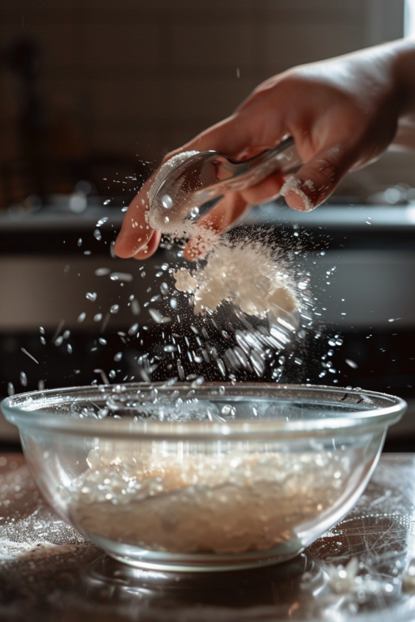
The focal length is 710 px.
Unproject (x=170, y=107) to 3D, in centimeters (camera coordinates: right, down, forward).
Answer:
(-14, -76, 266)

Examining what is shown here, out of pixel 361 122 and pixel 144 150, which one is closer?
pixel 361 122

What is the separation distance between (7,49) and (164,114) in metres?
0.62

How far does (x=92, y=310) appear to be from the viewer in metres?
1.83

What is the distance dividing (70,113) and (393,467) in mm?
2188

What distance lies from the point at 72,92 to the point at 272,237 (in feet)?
6.85

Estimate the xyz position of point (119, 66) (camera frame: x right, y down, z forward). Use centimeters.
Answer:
(-33, -91, 265)

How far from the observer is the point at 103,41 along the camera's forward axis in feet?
8.66

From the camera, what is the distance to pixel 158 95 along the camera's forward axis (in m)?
2.66

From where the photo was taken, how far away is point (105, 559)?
50 centimetres

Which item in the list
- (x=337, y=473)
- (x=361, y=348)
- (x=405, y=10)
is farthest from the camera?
(x=405, y=10)

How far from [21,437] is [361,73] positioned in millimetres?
701

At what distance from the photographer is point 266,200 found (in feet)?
3.12

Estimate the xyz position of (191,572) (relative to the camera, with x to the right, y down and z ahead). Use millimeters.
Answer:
(-10, 168, 457)

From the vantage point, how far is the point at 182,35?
2.64m

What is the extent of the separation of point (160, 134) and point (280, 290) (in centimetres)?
202

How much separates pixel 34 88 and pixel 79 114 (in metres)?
0.20

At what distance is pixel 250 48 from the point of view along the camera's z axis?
2.66 meters

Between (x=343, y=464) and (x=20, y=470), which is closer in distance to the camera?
(x=343, y=464)

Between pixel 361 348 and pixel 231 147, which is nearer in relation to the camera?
pixel 231 147

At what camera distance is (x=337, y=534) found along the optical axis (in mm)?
563

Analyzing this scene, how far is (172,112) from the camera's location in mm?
2664

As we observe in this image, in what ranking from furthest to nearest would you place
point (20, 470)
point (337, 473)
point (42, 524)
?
point (20, 470), point (42, 524), point (337, 473)
